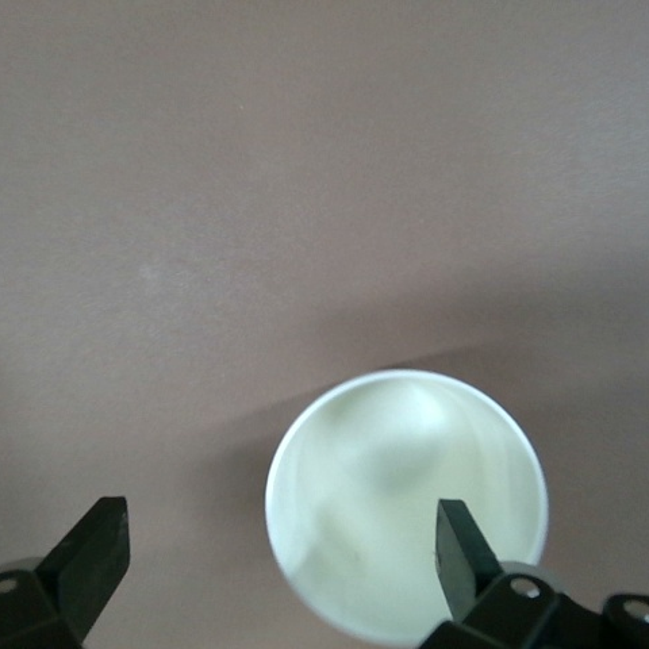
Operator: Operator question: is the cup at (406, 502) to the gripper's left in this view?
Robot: No.
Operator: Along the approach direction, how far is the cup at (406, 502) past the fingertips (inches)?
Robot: 2.2 inches from the fingertips.
